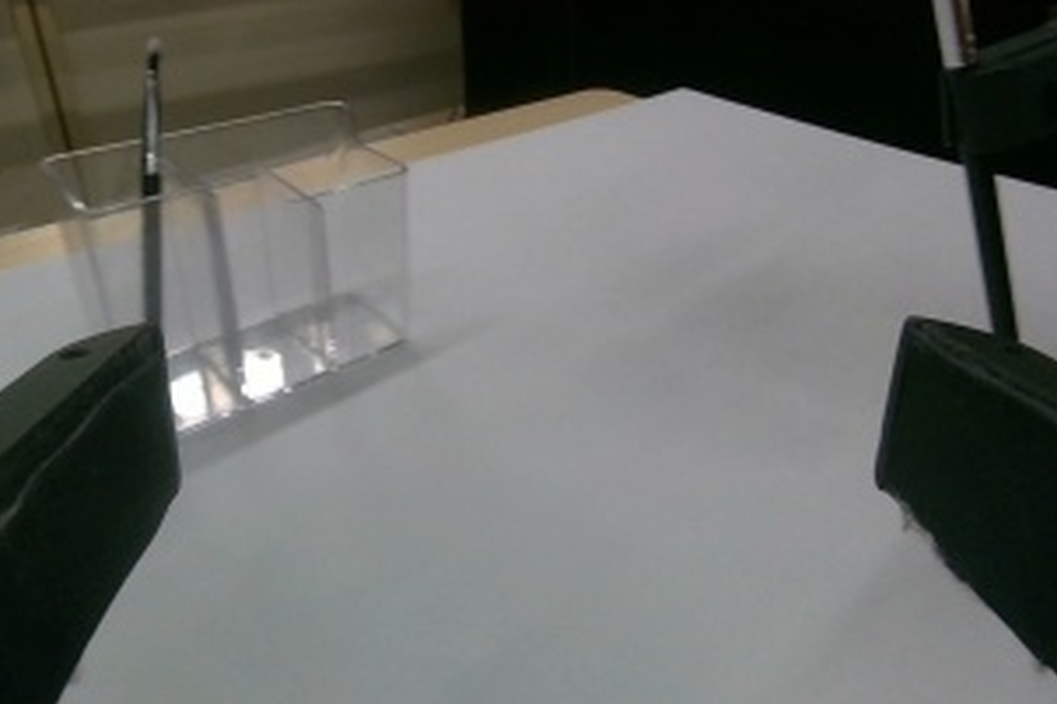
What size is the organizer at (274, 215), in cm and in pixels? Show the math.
Real size ≈ 12.6 cm
Edges: (88, 303), (402, 208)
Apparent size = √((402 − 88)² + (303 − 208)²) = 328 px
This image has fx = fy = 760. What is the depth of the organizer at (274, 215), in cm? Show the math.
Distance from the camera = focal length × real size ÷ apparent size = 760 × 12.6 ÷ 328 = 29.2 cm
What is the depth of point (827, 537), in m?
0.260
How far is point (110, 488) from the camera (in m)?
0.074
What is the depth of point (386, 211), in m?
0.317
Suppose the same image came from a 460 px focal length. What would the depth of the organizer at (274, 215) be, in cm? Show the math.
Distance from the camera = focal length × real size ÷ apparent size = 460 × 12.6 ÷ 328 = 17.7 cm
